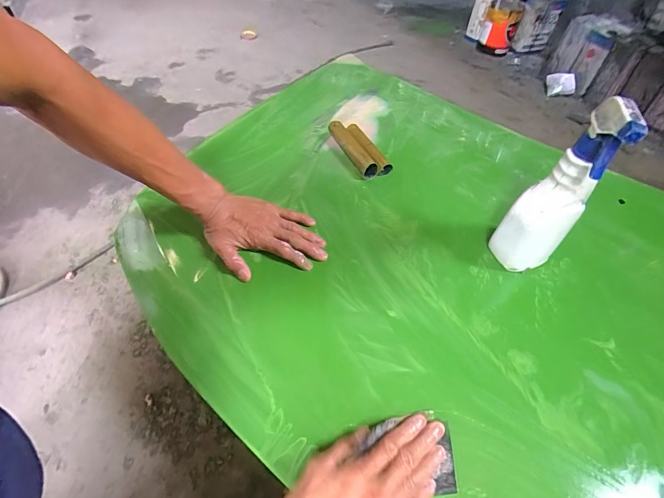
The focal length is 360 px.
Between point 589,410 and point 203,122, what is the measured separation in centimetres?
136.1

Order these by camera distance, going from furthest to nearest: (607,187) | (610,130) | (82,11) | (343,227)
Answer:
(82,11) → (607,187) → (343,227) → (610,130)

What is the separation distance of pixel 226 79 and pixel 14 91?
141.2 cm

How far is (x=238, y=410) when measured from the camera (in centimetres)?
42.2

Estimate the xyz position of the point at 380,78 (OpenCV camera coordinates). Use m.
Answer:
(0.112, -0.390, 0.828)

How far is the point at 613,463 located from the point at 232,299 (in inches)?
17.72

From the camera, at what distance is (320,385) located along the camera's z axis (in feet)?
1.352

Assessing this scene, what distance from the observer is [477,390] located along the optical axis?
1.304 feet

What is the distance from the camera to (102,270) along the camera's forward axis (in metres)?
0.887

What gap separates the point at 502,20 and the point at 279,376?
2076 mm

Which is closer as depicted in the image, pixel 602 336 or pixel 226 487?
pixel 602 336

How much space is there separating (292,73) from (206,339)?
1.603 m

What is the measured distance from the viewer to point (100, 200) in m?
1.031

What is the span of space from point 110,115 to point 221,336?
0.272 meters

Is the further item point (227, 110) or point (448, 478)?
point (227, 110)

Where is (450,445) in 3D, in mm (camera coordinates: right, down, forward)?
(120, 200, 368)

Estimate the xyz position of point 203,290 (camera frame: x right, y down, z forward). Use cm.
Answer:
(-17.5, 5.6, 49.0)

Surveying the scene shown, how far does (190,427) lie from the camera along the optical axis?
26.72 inches

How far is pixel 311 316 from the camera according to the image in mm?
458

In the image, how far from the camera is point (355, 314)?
45.2cm

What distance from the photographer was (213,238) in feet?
1.616

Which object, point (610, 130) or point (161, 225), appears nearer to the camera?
point (610, 130)

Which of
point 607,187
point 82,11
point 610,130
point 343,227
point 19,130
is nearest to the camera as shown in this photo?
point 610,130
